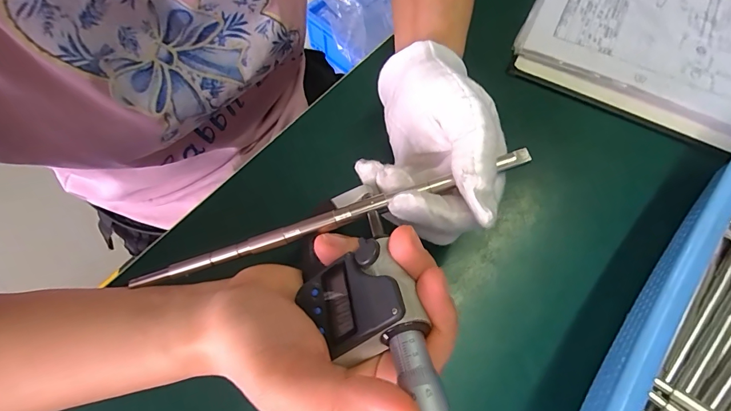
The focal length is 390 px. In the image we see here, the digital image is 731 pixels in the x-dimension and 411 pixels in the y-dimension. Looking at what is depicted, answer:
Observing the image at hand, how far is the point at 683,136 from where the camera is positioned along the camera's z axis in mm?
280

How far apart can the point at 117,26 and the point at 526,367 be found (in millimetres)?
295

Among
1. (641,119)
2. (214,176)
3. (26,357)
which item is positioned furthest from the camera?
(214,176)

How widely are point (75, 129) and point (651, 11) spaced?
0.425 meters

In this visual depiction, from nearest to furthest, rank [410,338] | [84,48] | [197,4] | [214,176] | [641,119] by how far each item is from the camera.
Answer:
[410,338] → [84,48] → [197,4] → [641,119] → [214,176]

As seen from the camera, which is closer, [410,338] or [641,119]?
[410,338]

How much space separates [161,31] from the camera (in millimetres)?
231

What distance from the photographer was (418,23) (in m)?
0.255

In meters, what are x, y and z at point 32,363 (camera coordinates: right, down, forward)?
(-0.148, 0.070, 0.173)

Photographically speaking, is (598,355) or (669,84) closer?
(598,355)

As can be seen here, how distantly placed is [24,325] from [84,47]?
0.452 feet

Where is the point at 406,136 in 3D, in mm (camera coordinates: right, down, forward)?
(25, -42, 235)

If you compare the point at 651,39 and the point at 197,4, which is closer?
the point at 197,4

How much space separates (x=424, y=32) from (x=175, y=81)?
16.1 cm

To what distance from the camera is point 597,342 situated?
0.752ft

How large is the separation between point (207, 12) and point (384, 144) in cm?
13.9

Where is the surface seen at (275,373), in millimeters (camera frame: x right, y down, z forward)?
(-31, 58, 134)

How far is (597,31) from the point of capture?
306 millimetres

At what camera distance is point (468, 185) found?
17.7 centimetres

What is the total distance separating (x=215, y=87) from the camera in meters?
0.266

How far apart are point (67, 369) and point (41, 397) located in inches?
0.86

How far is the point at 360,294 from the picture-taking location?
16.0 centimetres

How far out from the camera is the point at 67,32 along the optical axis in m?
0.189
